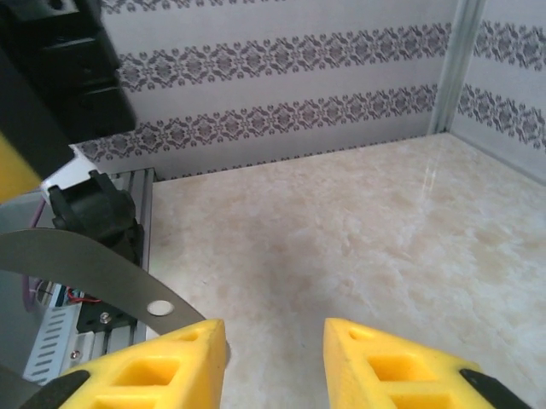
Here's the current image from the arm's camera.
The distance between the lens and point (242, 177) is 27.1 inches.
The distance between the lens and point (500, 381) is 13.2 inches.
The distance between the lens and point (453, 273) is 17.8 inches.
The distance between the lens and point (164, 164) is 29.3 inches.
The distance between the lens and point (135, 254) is 19.5 inches.
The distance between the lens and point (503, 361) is 13.8 inches.
